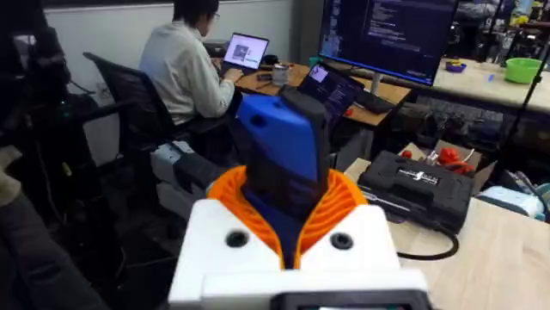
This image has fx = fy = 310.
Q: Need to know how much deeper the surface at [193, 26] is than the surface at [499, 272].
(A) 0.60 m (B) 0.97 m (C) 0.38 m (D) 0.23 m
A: (B) 0.97 m
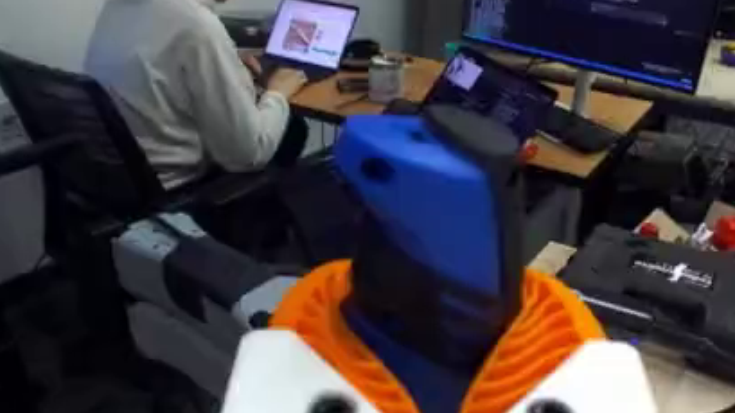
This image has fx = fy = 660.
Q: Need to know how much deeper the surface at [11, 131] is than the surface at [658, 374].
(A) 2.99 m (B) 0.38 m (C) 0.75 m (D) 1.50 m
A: (D) 1.50 m
